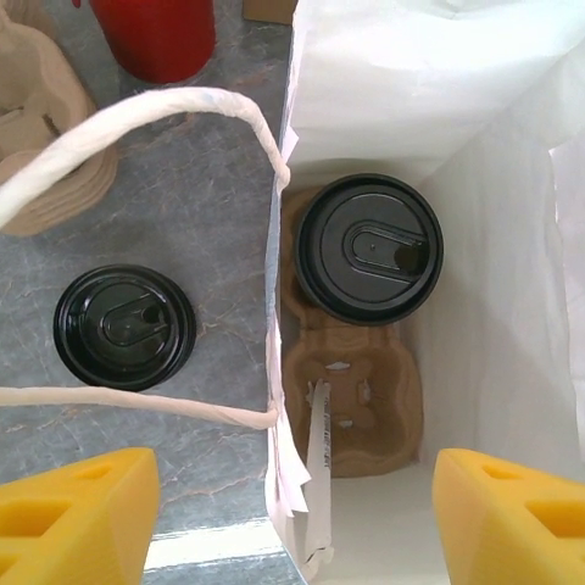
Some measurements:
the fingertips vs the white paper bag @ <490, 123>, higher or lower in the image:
lower
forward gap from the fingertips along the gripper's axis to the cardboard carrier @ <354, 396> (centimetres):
25
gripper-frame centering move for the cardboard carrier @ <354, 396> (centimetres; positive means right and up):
5, -18
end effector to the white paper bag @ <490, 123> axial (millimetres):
201
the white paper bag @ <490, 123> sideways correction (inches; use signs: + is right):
4
